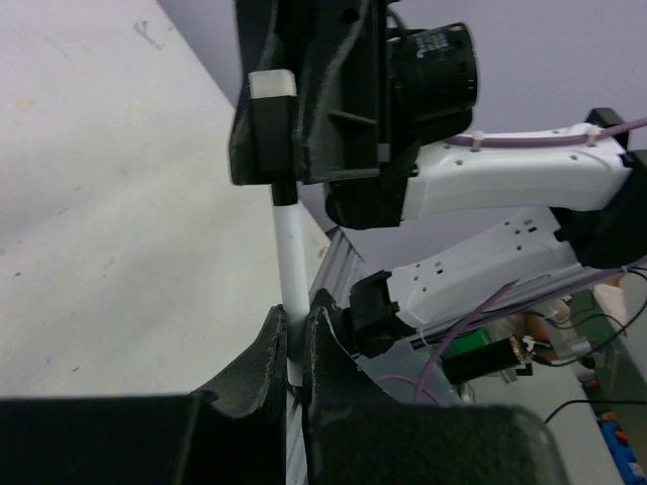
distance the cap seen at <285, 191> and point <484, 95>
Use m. around 0.596 m
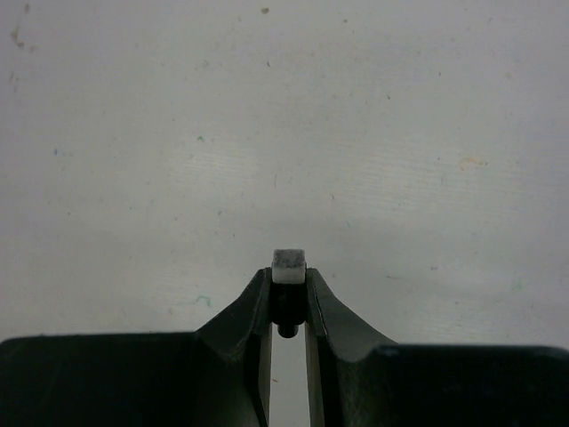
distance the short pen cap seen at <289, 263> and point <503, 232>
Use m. around 0.220 m
